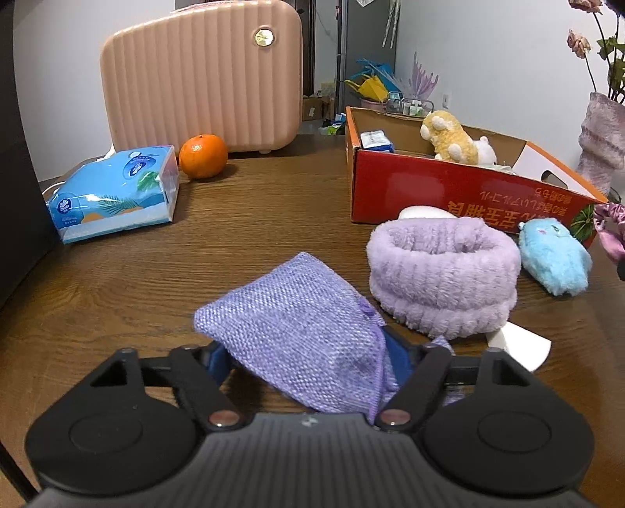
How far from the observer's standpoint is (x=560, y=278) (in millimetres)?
175

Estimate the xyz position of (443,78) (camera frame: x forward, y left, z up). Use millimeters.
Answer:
(1470, -853, 1180)

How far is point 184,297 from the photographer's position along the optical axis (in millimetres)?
189

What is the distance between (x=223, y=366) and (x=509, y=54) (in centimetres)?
148.8

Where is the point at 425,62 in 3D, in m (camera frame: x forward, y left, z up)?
(1.682, -0.849, 1.483)

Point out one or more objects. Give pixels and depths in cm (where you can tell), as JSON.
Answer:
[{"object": "purple woven pouch", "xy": [296, 309], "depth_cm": 13.1}, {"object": "fluffy lilac band", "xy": [441, 266]}, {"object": "blue tissue pack", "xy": [117, 187], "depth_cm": 22.6}, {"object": "white card", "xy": [523, 345], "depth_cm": 13.0}, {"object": "pink ribbed suitcase", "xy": [203, 74], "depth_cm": 31.2}, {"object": "light blue plush", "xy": [554, 258], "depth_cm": 18.1}]

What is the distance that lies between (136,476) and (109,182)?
278 millimetres

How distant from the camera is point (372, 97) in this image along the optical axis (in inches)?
87.55

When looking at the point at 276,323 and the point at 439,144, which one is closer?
the point at 276,323

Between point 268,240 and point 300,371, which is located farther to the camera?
point 268,240

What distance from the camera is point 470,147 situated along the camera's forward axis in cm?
33.0

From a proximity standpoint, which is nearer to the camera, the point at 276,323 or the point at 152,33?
the point at 276,323

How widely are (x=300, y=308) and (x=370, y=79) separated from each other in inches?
103.86

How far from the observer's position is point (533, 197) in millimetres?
217

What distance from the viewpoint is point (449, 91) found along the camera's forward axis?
143.8 cm

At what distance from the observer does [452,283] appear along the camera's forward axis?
136mm

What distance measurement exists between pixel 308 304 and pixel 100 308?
16.4 cm

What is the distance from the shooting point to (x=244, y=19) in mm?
268
